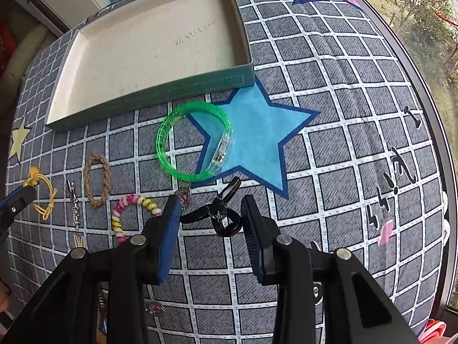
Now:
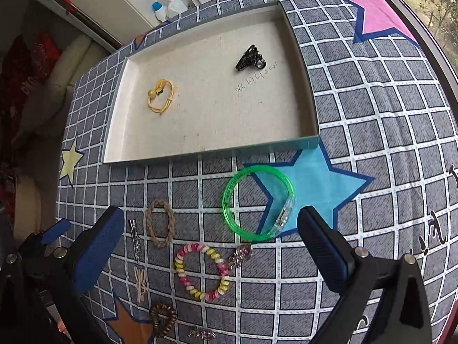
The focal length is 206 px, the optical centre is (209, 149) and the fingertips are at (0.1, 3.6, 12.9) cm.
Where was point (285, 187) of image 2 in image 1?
[221, 122]
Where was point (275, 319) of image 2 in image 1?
[231, 281]
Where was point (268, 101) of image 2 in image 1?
[205, 50]
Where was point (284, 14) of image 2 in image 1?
out of view
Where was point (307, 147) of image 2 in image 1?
[243, 85]
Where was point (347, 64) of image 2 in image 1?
[285, 19]
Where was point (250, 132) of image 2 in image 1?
[185, 75]
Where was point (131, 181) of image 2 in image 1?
[71, 143]
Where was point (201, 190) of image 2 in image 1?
[137, 138]
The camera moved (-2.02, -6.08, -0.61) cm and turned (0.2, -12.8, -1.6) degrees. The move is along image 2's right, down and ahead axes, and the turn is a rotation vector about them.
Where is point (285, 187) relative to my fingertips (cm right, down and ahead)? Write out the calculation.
Match in image 1: (221, 122)
Lens distortion: small
Corrected for the turn = (221, 122) rotated by (-0.2, 12.8, 1.6) degrees = (269, 123)
Disparity in y = 123 − 187 = -64 px
Pixels from centre = 123 − 149 = -26 px
Depth = (focal length × move down − pixels from centre × move ahead) / disparity = (206 × (-6.08) − (-26) × (-0.61)) / (-64) = (-1252.48 − 15.86) / (-64) = -1268.34 / (-64) = 19.8 cm
Right of the camera ≈ 7.7 cm
Down from the camera ≈ 3.8 cm
Offset = (right, down, depth) − fingertips = (7.7, 3.8, 19.8) − (0.1, 3.6, 12.9) = (7.6, 0.2, 6.9) cm
If I closed now, would that point be between the fingertips? no
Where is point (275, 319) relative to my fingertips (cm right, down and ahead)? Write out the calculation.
Match in image 1: (231, 281)
Lens distortion: too large to triangulate
Depth by eye ≈ 15.5 cm
Right of the camera ≈ 7.1 cm
Down from the camera ≈ 18.0 cm
Offset = (right, down, depth) − fingertips = (7.1, 18.0, 15.5) − (0.1, 3.6, 12.9) = (7.0, 14.4, 2.6) cm
If I closed now, would that point be between the fingertips? no
